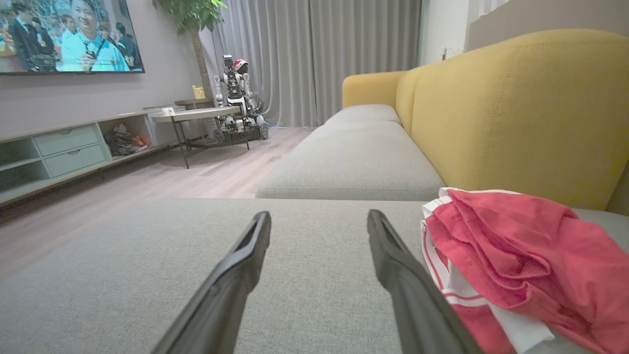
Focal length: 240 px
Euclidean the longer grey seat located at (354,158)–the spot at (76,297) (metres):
0.712
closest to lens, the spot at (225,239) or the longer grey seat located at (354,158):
spot at (225,239)
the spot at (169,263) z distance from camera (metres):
0.347
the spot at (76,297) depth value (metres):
0.305
